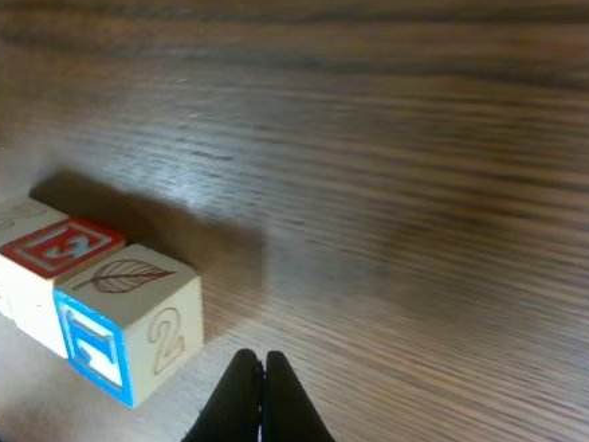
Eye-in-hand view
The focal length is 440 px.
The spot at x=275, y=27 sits 8.8 cm from the camera.
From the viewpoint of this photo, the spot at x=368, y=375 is 11.2 cm away.
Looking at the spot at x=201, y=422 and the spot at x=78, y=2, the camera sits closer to the spot at x=201, y=422.
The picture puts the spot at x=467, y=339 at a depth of 9.4 cm.
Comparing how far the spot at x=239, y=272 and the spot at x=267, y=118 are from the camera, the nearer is the spot at x=267, y=118.
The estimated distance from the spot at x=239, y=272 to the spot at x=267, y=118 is 4.5 cm.
